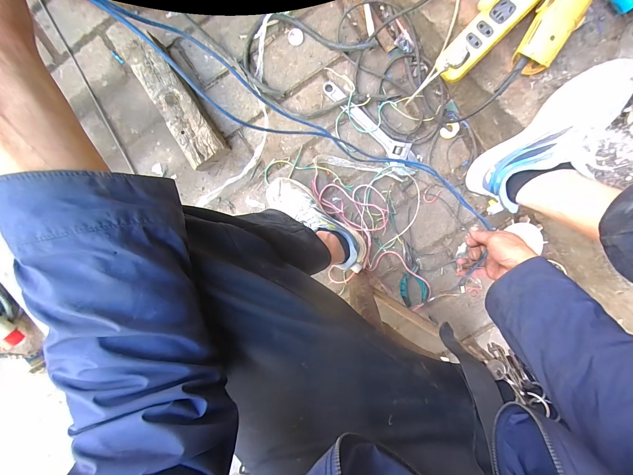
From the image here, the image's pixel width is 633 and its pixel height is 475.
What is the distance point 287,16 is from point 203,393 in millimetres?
777

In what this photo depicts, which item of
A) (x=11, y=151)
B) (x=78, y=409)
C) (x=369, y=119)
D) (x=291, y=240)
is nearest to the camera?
(x=11, y=151)

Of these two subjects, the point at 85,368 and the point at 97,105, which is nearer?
the point at 85,368

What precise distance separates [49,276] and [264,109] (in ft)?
2.00

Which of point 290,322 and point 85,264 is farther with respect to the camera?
point 290,322

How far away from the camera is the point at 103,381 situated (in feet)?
0.60

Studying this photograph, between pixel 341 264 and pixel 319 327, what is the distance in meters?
0.34

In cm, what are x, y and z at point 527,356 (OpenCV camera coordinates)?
(25.6, 14.4, 35.1)

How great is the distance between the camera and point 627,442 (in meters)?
0.24

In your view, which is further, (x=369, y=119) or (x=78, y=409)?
(x=369, y=119)

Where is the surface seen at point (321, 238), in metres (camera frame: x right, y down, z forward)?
(0.011, 0.003, 0.571)

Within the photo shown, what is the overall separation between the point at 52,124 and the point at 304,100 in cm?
61.1

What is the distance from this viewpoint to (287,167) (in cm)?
71.5

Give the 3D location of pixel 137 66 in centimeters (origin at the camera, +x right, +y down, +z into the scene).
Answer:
(-39.2, -37.4, 63.2)

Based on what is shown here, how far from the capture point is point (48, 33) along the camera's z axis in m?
0.70

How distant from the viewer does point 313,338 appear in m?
0.28

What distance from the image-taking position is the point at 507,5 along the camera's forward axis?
19.39 inches

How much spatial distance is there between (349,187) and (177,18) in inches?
21.27

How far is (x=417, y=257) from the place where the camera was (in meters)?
0.72

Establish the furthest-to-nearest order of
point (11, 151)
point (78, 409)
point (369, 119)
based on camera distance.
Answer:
point (369, 119), point (78, 409), point (11, 151)

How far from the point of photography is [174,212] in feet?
0.74

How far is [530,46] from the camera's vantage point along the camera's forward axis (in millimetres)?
484

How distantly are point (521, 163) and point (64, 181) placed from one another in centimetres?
58.3
